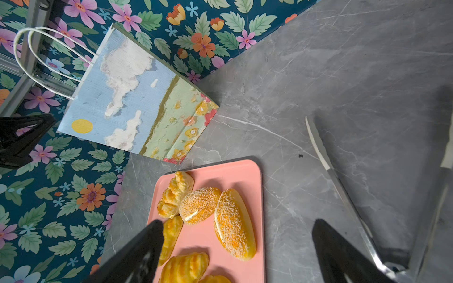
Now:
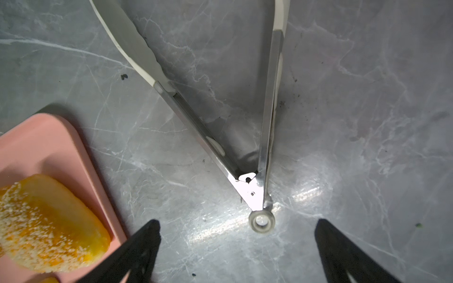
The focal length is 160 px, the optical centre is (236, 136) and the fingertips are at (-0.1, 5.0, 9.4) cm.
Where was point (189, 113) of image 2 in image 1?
[348, 196]
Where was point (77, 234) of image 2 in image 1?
[247, 235]
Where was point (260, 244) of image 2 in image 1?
out of view
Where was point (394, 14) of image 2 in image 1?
out of view
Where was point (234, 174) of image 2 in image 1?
[381, 258]
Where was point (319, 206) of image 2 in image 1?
out of view
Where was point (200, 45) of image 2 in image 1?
[363, 154]
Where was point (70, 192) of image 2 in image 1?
[246, 208]
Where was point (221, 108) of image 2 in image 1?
[372, 200]
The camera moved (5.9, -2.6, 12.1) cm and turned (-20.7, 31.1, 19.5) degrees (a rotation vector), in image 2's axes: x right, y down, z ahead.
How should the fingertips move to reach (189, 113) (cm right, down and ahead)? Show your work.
Same point in image 1: (348, 196)
Lens distortion: small
Without the rotation = (348, 196) rotated by (20.7, -31.1, -19.5) degrees = (247, 111)
Parallax in x = 247 - 189 = 58 px
Pixels from centre = 247 - 236 = 11 px
Depth = (focal length × move right - pixels from centre × move ahead) / parallax = (160 × 5.9 - 11 × 12.1) / 58 = (944 - 133.1) / 58 = 810.9 / 58 = 14.0 cm
Right of the camera = (x - centre x) × depth / focal length = (189 - 236) × 14.0 / 160 = -4.1 cm
Down from the camera = (y - centre y) × depth / focal length = (113 - 136) × 14.0 / 160 = -2.0 cm
Offset = (right, down, depth) - fingertips = (-4.1, -2.0, 14.0) - (-0.1, 5.0, 9.4) = (-4.0, -7.0, 4.6) cm
Between the fingers? no
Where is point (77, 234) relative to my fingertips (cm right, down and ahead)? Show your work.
Same point in image 1: (247, 235)
Lens distortion: small
Without the rotation = (247, 235) rotated by (20.7, -31.1, -19.5) degrees = (182, 177)
Parallax in x = 182 - 77 = 105 px
Pixels from centre = 182 - 236 = -54 px
Depth = (focal length × move right - pixels from centre × move ahead) / parallax = (160 × 5.9 - (-54) × 12.1) / 105 = (944 - (-653.4)) / 105 = 1597.4 / 105 = 15.2 cm
Right of the camera ≈ -15.4 cm
Down from the camera ≈ 8.8 cm
Offset = (right, down, depth) - fingertips = (-15.4, 8.8, 15.2) - (-0.1, 5.0, 9.4) = (-15.3, 3.8, 5.8) cm
Between the fingers? no
